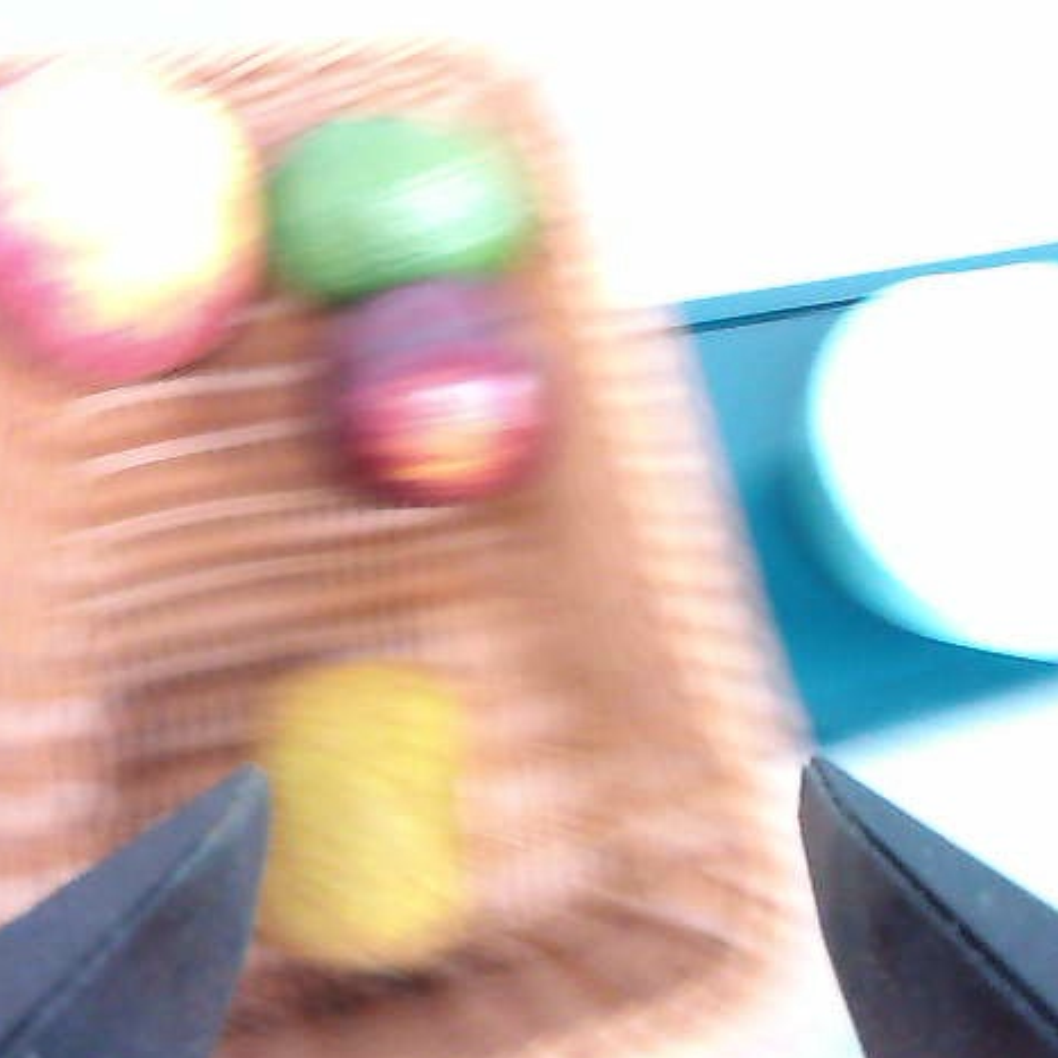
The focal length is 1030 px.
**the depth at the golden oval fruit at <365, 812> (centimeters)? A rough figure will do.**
23 cm.

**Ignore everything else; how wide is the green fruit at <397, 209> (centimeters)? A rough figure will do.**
5 cm.

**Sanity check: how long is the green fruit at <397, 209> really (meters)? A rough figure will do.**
0.07 m.

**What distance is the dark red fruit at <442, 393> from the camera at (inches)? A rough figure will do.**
10 in.

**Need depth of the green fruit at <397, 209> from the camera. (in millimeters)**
278 mm.

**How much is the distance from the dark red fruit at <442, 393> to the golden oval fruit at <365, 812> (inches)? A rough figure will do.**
4 in.

